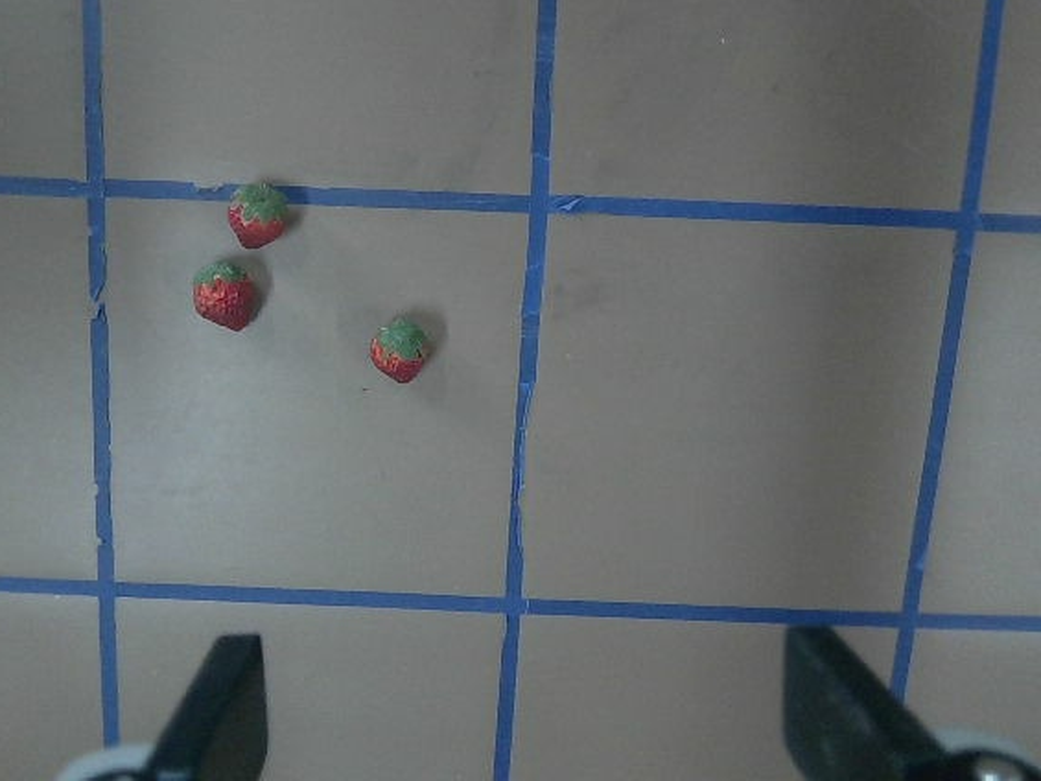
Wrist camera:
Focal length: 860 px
Give me the range from the camera to the red strawberry at column 257, row 210. A rough figure will do. The z-distance from the camera to the red strawberry at column 257, row 210 is 44 cm.
How wide is the red strawberry at column 257, row 210 where the fingers would close on it? A rough figure will do. In reality, the red strawberry at column 257, row 210 is 3 cm wide.
